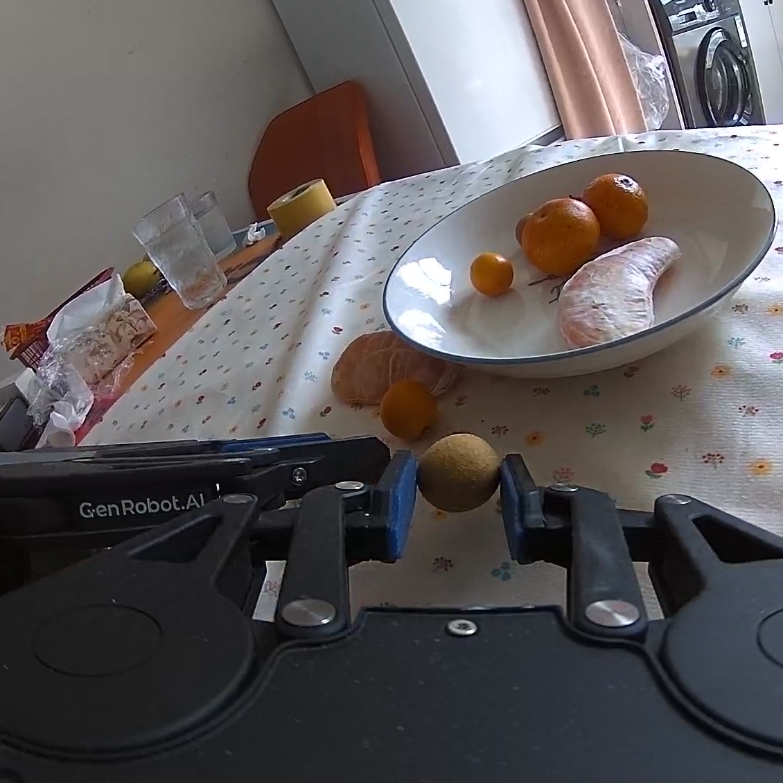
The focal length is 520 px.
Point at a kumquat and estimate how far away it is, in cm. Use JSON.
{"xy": [409, 409], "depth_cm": 21.6}
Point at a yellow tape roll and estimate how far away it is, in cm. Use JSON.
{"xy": [303, 205], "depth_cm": 57.2}
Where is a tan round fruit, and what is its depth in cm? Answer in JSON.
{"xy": [459, 472], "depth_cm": 13.1}
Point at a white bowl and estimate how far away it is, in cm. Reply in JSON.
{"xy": [724, 292], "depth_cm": 16.3}
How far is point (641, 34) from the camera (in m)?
1.27
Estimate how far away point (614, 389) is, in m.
0.20
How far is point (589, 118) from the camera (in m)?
1.14
